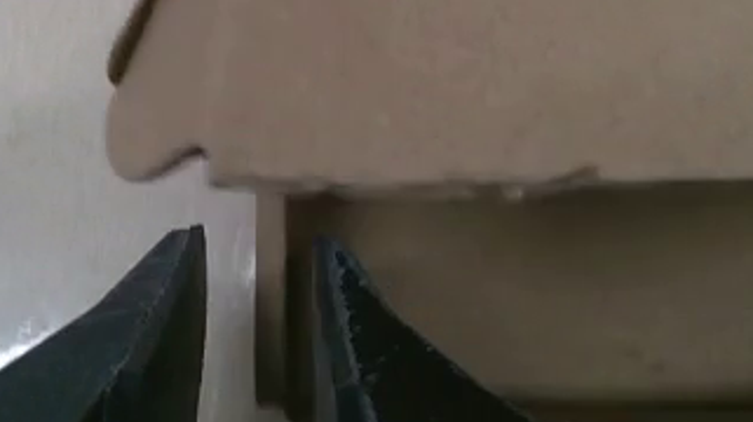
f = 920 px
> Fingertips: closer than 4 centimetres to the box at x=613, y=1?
no
